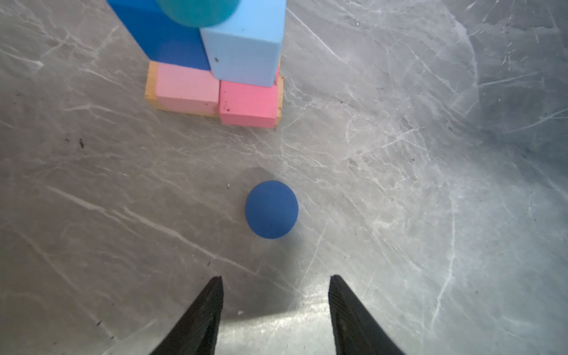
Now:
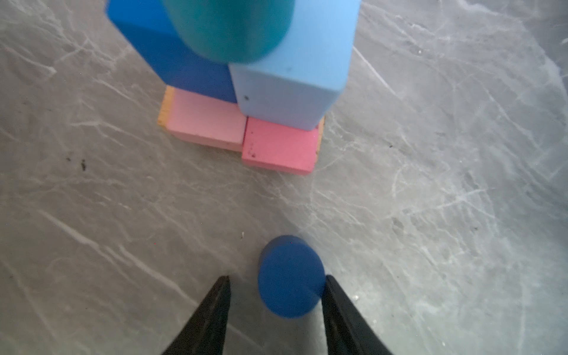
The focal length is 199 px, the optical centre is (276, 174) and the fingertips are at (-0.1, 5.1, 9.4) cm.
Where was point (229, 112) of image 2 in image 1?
[205, 78]
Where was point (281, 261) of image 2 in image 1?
[263, 199]
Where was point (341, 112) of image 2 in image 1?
[299, 78]
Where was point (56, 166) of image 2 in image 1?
[56, 146]
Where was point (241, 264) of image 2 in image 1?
[230, 210]
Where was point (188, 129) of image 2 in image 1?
[173, 94]
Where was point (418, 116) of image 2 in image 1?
[361, 76]
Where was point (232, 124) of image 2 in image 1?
[208, 86]
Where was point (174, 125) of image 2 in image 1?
[161, 92]
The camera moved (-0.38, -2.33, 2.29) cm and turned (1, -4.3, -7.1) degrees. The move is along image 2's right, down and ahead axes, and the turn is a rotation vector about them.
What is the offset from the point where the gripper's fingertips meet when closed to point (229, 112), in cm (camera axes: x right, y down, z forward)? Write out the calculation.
In image 1: (205, 78)
Lens distortion: small, but non-square pixels can throw off triangulation
Depth ≈ 7.6 cm
Right of the camera ≈ -1.8 cm
Down from the camera ≈ -2.2 cm
Offset = (right, down, depth) − fingertips = (-1.8, -2.2, 7.6) − (-0.1, 5.1, 9.4) = (-1.7, -7.3, -1.8) cm
Is that point where the fingertips would close? no
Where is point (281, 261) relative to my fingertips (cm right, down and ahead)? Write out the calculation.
In image 1: (263, 199)
Lens distortion: small
Corrected for the turn = (263, 199) rotated by (-1, 4.3, 7.1) degrees = (275, 202)
Shift in y = 202 − 261 = -59 px
Pixels from centre = 202 − 174 = 28 px
Depth = (focal length × move down − pixels from centre × move ahead) / shift = (199 × (-2.33) − 28 × 2.29) / (-59) = (-463.67 − 64.12) / (-59) = -527.79 / (-59) = 8.9 cm
Right of the camera ≈ 0.2 cm
Down from the camera ≈ 3.7 cm
Offset = (right, down, depth) − fingertips = (0.2, 3.7, 8.9) − (-0.1, 5.1, 9.4) = (0.3, -1.4, -0.5) cm
Is that point where the fingertips would close? maybe
